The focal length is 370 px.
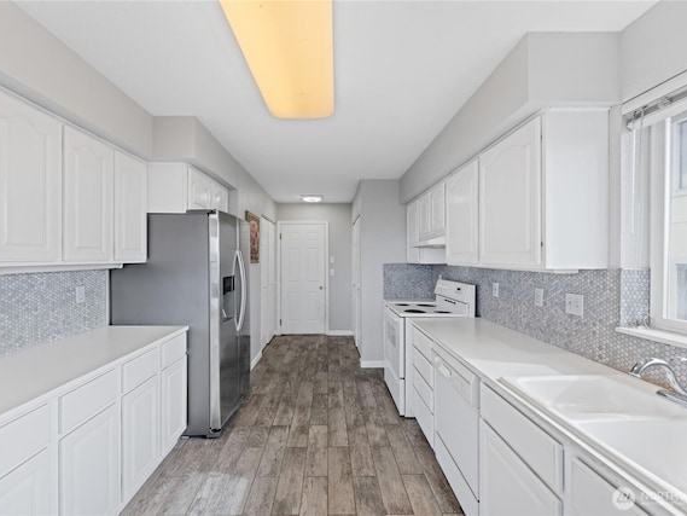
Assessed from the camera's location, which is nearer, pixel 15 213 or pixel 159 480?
pixel 15 213

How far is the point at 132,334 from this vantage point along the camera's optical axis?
2.49 m

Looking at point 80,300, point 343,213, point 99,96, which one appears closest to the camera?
point 99,96

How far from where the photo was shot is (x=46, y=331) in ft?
7.11

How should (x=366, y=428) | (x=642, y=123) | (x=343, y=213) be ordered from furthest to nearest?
(x=343, y=213)
(x=366, y=428)
(x=642, y=123)

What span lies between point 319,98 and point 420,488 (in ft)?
7.75

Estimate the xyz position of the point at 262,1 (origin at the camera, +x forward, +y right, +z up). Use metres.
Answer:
(1.30, -0.28, 0.89)

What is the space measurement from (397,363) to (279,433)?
1155 millimetres

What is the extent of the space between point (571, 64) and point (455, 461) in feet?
6.81

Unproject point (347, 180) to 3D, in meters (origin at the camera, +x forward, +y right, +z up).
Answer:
(4.77, 0.04, 0.99)

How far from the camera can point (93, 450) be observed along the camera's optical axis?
1715mm

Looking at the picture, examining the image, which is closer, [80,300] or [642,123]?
[642,123]

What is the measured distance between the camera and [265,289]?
5601 mm

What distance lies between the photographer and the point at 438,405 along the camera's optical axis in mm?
2436

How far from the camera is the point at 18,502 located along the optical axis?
130cm

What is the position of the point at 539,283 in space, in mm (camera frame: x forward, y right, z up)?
(2325, 1201, -156)

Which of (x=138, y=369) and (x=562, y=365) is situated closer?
(x=562, y=365)

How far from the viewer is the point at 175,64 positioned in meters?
1.96

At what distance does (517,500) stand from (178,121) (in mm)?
2942

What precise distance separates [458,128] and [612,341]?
62.5 inches

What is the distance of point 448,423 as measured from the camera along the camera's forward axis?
2234 mm

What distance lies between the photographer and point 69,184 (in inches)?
77.5

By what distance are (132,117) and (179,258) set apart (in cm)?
99
